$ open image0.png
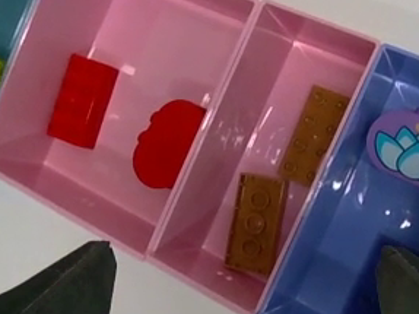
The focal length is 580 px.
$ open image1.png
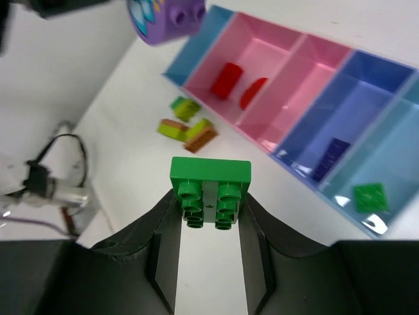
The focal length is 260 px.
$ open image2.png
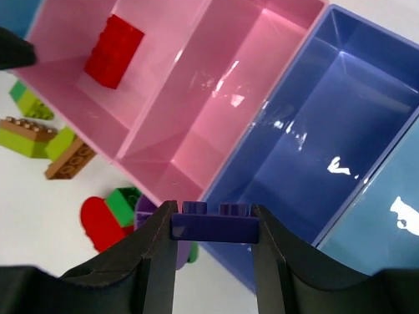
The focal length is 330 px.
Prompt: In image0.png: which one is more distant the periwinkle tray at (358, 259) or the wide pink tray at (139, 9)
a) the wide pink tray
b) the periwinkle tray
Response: a

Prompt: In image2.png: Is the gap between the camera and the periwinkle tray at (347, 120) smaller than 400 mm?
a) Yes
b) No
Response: a

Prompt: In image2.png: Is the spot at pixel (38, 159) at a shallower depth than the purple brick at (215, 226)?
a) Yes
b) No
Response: b

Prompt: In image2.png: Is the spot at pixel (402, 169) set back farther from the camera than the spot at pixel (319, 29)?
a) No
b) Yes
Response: b

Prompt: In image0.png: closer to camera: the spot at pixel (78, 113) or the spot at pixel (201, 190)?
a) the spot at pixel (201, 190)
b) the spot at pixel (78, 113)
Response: a

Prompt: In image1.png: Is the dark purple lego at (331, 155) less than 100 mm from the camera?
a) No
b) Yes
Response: a

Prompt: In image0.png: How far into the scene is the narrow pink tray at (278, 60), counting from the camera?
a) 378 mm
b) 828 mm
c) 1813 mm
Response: a

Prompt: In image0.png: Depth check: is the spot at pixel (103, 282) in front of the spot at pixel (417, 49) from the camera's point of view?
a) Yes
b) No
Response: a

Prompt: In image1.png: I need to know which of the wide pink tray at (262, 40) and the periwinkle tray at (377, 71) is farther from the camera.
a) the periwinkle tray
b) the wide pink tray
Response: b

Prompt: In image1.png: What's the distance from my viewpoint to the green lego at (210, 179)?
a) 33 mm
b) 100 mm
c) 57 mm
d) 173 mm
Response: b

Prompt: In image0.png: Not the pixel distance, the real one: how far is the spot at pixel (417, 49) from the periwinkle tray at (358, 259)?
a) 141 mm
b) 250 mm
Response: a

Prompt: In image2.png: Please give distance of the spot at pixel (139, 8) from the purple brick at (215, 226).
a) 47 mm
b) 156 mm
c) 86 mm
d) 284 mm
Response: d

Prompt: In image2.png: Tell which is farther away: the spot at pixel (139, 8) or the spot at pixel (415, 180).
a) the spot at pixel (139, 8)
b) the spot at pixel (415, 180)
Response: a

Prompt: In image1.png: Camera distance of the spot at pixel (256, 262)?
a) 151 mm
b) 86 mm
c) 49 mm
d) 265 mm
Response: b

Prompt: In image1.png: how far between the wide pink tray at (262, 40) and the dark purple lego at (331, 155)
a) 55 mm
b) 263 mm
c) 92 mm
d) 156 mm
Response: b

